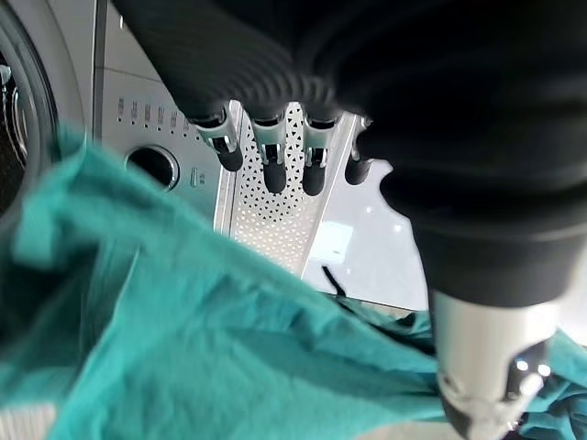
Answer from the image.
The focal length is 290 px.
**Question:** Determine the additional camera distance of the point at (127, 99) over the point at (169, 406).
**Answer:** 7.9 cm

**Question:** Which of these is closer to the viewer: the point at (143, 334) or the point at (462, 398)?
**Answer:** the point at (462, 398)

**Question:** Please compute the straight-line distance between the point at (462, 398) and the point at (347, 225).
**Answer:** 45.5 cm

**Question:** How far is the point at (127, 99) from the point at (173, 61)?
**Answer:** 28.6 cm

